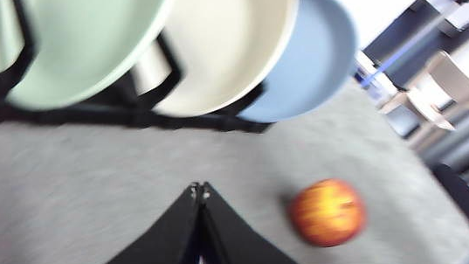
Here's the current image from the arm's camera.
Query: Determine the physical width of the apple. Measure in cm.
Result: The span of the apple from edge to edge is 8.0 cm.
